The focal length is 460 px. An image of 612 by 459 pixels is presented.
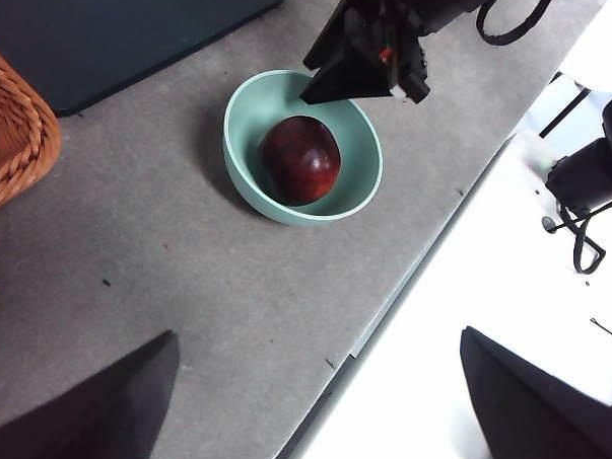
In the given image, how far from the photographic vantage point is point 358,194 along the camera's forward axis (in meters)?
0.338

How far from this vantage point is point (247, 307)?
12.68 inches

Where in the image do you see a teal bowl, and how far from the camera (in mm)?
(265, 93), 348 mm

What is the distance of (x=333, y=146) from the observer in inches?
12.94

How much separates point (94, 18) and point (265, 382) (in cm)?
29.8

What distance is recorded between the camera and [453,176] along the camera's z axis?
0.448 metres

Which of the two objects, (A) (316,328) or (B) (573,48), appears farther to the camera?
(B) (573,48)

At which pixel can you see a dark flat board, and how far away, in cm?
(122,28), 36.2 cm

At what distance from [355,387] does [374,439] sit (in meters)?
0.036

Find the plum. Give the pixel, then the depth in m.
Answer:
(300, 159), 0.317 m

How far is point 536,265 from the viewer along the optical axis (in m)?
0.446

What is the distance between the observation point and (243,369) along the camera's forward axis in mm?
306

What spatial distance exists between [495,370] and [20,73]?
1.143 ft

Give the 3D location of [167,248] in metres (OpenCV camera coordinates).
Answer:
(-0.093, 0.013, 0.316)

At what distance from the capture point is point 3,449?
7.3 centimetres

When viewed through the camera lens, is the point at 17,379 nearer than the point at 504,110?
Yes

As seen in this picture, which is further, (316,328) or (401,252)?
(401,252)

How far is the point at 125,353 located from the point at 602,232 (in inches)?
19.53

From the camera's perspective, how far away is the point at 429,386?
354 mm

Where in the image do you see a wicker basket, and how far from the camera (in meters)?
(14, 129), 0.257 meters

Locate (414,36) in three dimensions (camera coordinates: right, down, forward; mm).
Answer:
(71, -126, 300)
